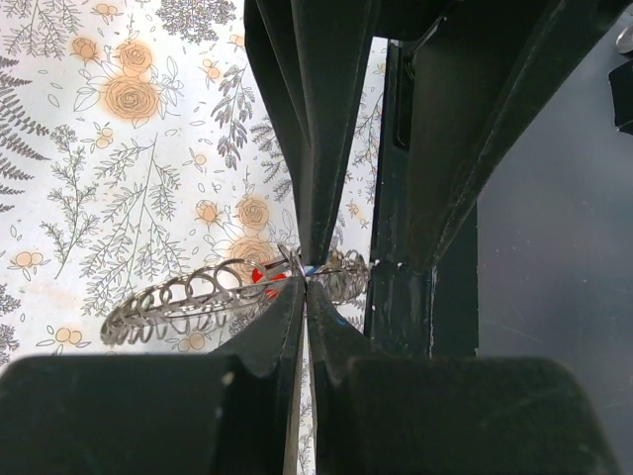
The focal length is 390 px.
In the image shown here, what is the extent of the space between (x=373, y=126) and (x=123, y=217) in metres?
0.256

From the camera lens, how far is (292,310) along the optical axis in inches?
4.29

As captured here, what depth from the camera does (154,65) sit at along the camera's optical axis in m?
0.340

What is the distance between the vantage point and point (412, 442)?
30 mm

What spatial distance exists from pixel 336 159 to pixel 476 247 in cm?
35.9

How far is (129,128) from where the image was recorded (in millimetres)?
319

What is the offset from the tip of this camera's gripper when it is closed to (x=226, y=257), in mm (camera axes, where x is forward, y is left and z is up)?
(170, 67, 4)

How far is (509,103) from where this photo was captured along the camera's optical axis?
0.293 ft

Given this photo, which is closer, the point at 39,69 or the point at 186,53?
the point at 39,69

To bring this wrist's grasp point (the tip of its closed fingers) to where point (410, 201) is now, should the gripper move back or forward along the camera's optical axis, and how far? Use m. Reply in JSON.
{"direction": "back", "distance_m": 0.019}

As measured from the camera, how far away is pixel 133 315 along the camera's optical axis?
28.1cm

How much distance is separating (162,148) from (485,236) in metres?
0.336

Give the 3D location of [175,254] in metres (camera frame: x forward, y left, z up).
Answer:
(0.307, 0.106, -0.011)

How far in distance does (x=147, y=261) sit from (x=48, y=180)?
3.74 inches

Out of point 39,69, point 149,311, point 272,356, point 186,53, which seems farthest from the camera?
point 186,53

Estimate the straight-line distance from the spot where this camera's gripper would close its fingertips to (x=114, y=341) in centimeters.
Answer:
19.7

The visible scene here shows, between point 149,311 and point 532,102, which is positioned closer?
point 532,102

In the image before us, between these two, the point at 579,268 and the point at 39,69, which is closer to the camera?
the point at 39,69

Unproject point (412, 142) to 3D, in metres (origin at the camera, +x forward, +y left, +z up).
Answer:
(0.131, -0.035, 0.033)

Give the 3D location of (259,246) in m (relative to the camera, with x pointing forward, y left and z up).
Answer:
(0.332, 0.042, -0.005)

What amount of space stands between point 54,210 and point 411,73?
371 mm

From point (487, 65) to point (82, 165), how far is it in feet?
0.992

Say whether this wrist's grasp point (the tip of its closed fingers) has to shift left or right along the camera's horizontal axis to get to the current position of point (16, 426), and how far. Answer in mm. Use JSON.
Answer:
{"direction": "left", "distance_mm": 22}

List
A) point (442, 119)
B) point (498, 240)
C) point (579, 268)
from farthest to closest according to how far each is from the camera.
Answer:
point (579, 268) → point (498, 240) → point (442, 119)

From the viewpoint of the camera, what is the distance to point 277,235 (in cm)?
34.0

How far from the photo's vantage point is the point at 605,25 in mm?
80

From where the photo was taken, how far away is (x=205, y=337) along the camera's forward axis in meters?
0.299
